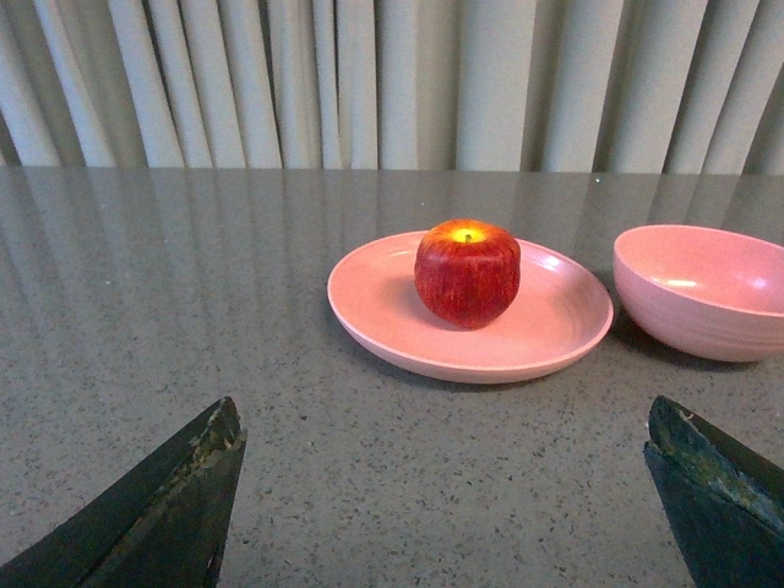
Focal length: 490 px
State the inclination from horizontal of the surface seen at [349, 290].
40 degrees.

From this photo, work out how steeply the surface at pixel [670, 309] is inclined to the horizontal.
73 degrees.

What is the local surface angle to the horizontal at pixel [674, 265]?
67 degrees.

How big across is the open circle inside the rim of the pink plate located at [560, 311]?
18 cm.

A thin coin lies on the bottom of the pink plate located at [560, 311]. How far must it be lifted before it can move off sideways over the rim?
2 cm.

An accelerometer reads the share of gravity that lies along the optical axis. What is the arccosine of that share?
62 degrees.

